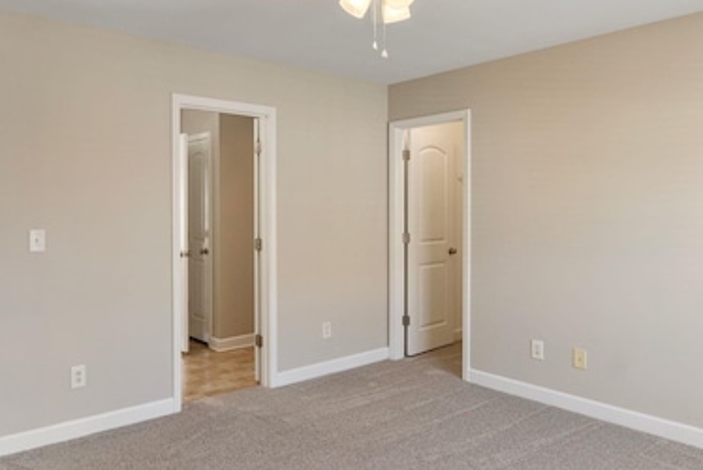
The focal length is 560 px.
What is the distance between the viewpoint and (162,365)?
3556 mm

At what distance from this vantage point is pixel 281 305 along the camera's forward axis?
421 centimetres

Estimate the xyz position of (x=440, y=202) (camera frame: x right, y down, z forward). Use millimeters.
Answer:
(810, -307, 5280)

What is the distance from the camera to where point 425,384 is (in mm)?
4292

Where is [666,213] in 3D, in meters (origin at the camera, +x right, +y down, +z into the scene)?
(1.79, -0.13, 3.36)

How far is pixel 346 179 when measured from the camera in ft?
15.2

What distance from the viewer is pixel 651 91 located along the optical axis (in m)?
3.39

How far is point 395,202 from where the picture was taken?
16.1 ft

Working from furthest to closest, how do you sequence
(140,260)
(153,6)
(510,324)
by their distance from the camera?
(510,324), (140,260), (153,6)

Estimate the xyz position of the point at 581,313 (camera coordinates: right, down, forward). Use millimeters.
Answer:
(1469, 501, 3751)

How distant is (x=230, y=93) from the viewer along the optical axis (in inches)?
151

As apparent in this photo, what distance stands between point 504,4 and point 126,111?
224 cm

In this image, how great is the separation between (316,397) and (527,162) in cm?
220

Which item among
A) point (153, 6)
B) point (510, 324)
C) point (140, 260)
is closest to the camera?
point (153, 6)

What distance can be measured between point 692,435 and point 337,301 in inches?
97.2

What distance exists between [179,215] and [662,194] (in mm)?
2905

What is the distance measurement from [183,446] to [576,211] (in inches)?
111

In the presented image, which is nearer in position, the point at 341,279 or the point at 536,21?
the point at 536,21

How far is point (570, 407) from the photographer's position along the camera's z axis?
381 centimetres

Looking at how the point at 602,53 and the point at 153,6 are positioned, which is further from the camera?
the point at 602,53

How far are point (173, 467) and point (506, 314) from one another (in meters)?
2.49

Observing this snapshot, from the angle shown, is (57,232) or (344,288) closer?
(57,232)

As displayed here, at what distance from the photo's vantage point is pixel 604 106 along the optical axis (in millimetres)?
3590
